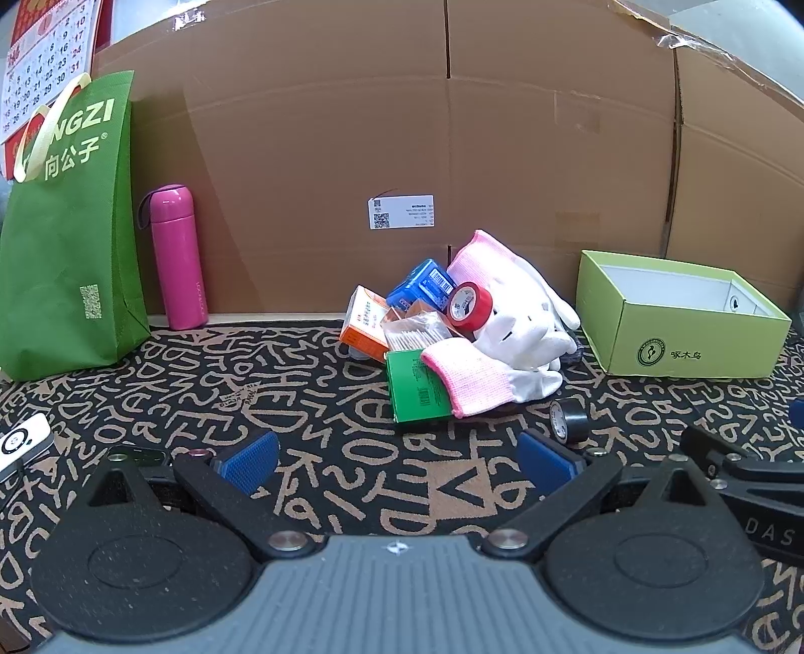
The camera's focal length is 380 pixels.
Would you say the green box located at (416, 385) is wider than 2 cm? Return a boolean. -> true
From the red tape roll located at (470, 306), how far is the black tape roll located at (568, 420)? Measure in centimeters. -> roughly 16.2 cm
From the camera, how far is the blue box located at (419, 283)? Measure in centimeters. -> roughly 40.2 cm
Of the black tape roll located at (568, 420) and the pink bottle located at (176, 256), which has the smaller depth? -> the black tape roll
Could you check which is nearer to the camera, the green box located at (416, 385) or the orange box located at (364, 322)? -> the green box
